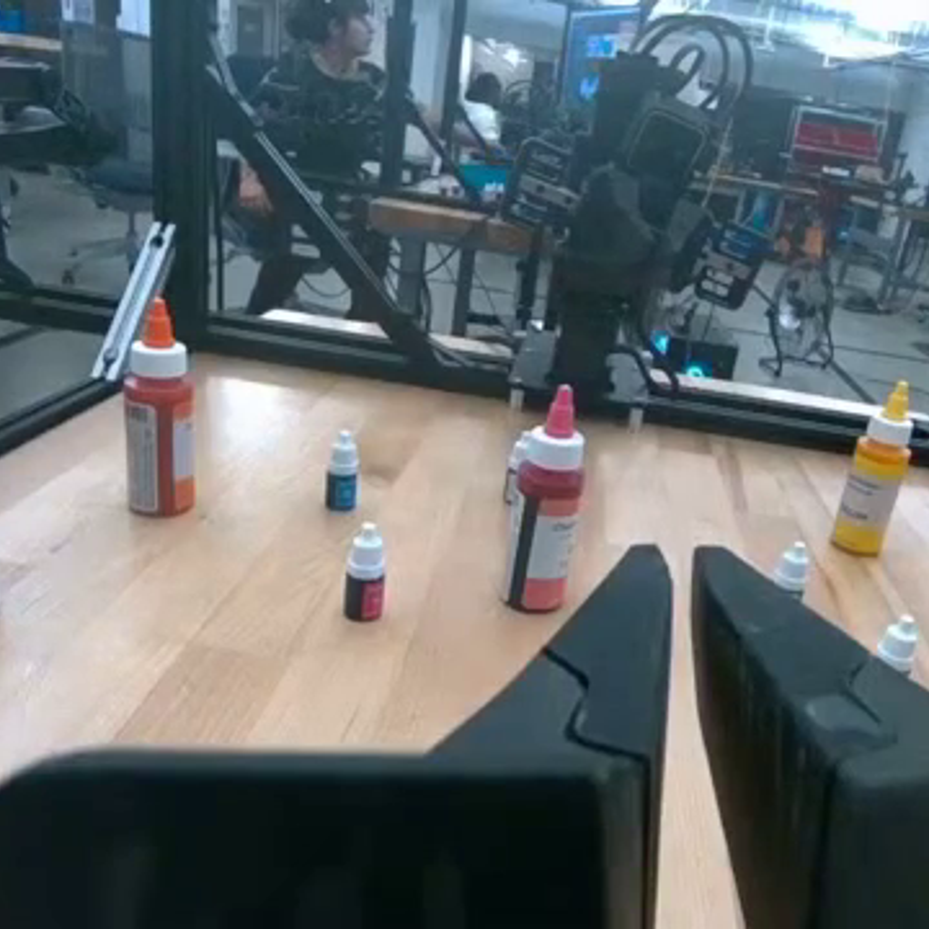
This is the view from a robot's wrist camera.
<question>With sorted(objs, key=lambda o: o.x), would the small bottle at pixel 883,447 appear after or before a detection at the image's centre column?</question>
<answer>after</answer>
<question>Rotate the picture so its right edge becomes the top. Is the small bottle at pixel 883,447 now below or above the taller red bottle at pixel 156,385?</question>
<answer>above</answer>
<question>Would you need to add to the taller red bottle at pixel 156,385's x-coordinate to reach the centre's x?</question>
<answer>yes</answer>
